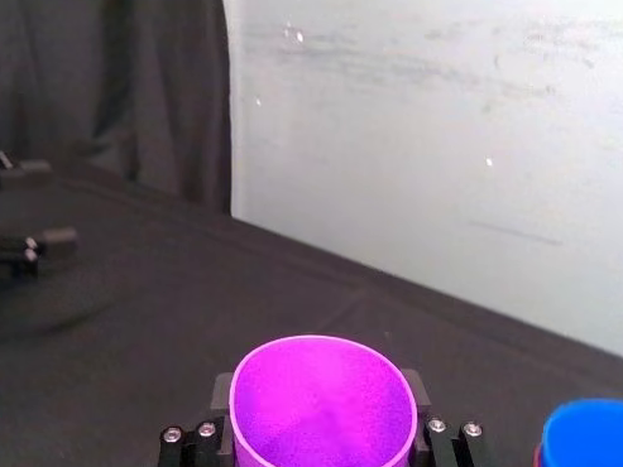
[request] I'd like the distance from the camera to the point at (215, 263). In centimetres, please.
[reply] 46.8 centimeters
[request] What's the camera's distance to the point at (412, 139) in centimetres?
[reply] 72.2 centimeters
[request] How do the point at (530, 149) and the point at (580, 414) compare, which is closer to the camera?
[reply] the point at (580, 414)
